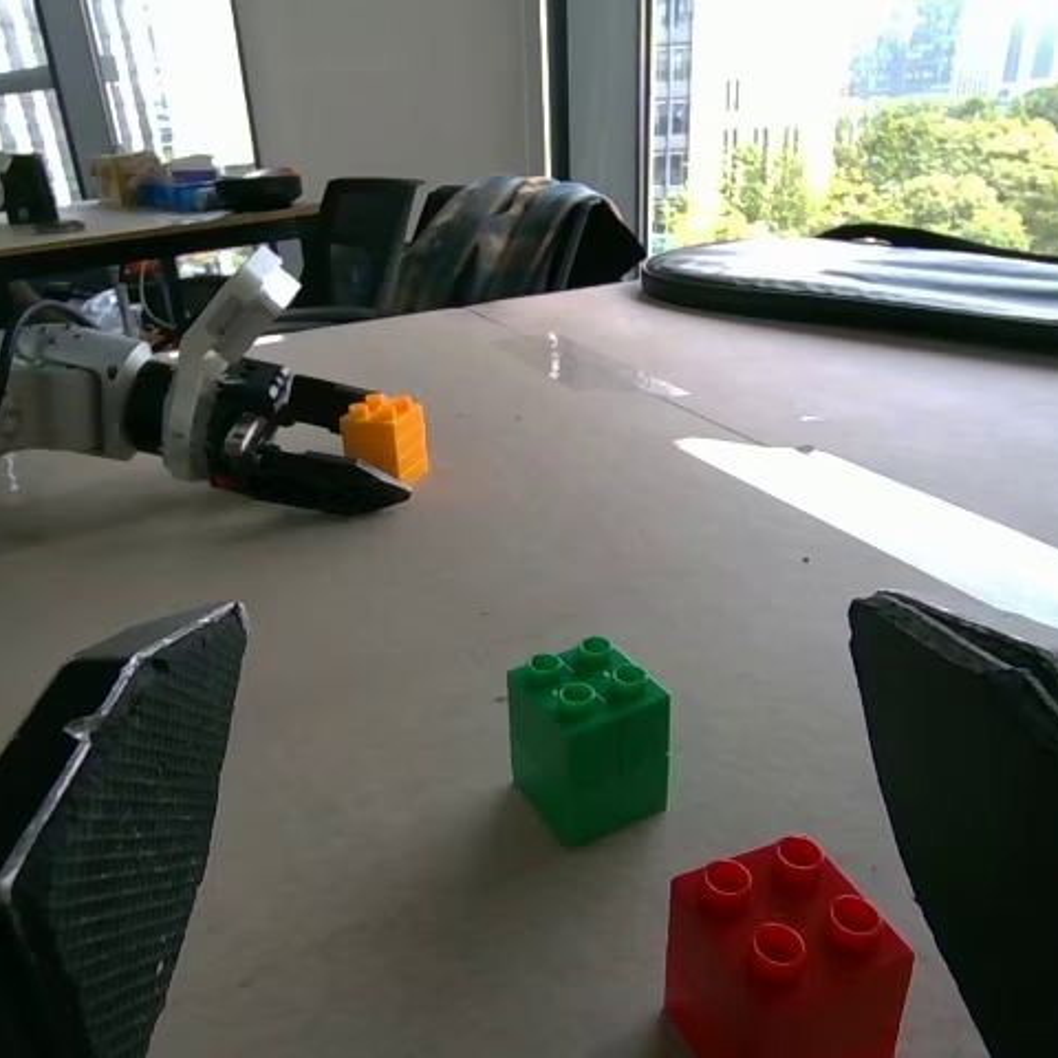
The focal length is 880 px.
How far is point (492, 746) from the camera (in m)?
0.260
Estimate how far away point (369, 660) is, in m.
0.305
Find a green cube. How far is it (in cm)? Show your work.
Pixel: (589, 715)
Endpoints: (586, 640), (595, 838)
Span in the image = sqrt((595 - 586)^2 + (838 - 640)^2) = 198 px
Actual span: about 5.1 cm
Distance = focal length * actual span / span in the image = 880 * 5.1 / 198 = 22.7 cm
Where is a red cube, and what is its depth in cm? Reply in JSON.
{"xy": [785, 968], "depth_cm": 14.4}
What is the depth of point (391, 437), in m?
0.426
